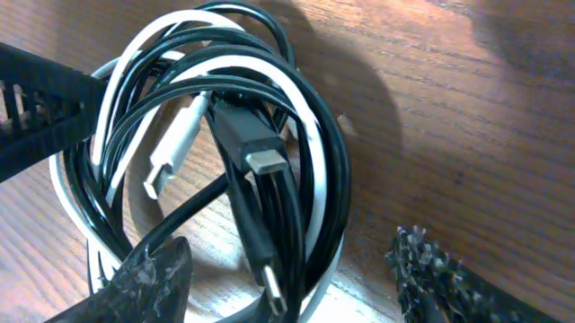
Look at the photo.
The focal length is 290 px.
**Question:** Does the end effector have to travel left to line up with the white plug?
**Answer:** Yes

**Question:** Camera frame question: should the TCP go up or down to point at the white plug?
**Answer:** That's a move up.

